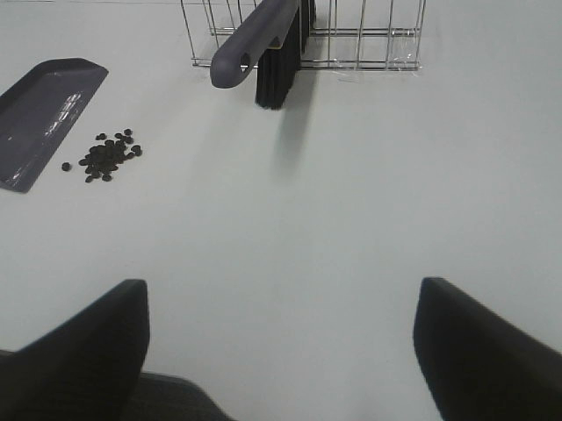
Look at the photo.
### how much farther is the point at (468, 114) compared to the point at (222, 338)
5.7 in.

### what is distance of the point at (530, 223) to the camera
15.8 in.

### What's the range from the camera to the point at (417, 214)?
16.4 in.

